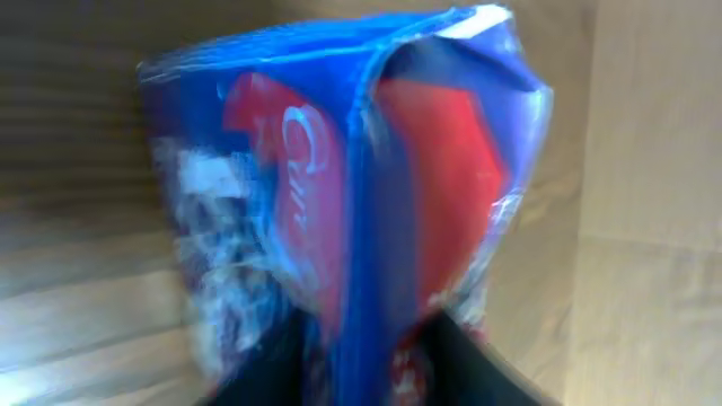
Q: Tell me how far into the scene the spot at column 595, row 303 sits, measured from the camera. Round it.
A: Roughly 0.60 metres
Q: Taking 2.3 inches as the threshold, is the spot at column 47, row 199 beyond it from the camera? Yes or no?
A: Yes
